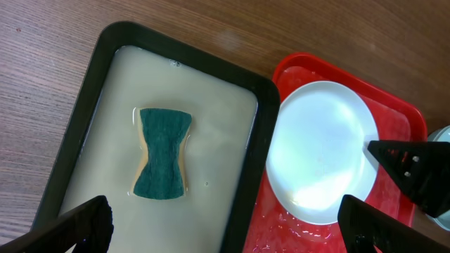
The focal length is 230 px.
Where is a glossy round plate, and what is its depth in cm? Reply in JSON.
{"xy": [322, 165], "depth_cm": 31.6}
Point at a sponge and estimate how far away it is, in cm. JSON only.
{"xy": [163, 123], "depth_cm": 22.0}
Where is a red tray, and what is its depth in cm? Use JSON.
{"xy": [280, 234], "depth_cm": 29.4}
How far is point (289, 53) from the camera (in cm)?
30.7
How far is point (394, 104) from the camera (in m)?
0.35
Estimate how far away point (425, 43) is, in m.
0.40
